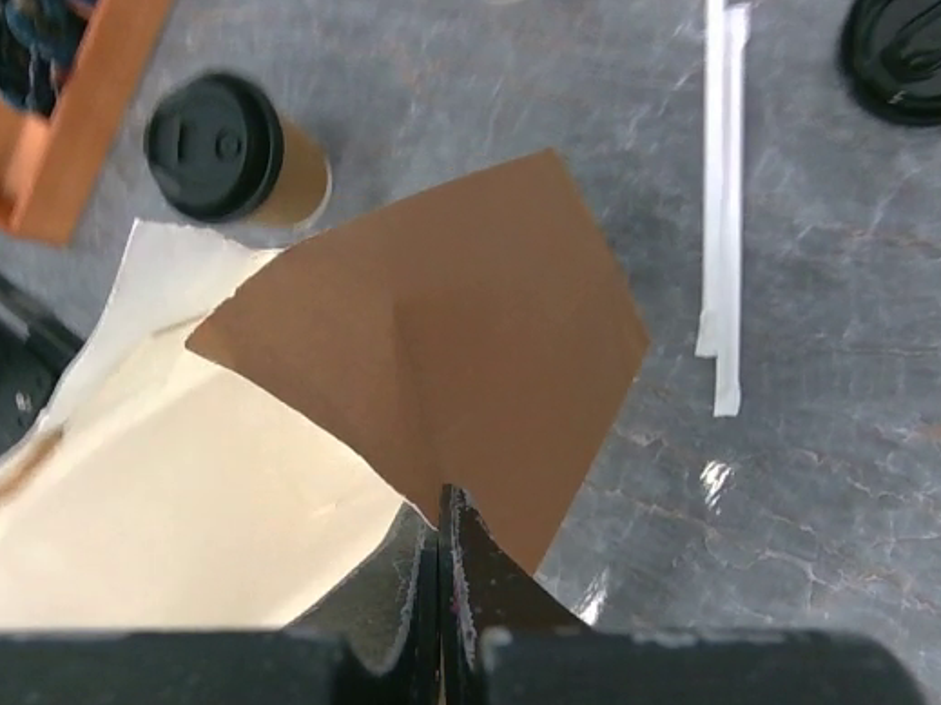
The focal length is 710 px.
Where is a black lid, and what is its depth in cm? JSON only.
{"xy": [213, 140], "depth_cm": 40.1}
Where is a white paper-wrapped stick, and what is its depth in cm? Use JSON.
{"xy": [740, 13], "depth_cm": 40.8}
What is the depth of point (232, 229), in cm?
52.1
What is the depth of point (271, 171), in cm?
40.4
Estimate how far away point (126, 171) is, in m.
0.551
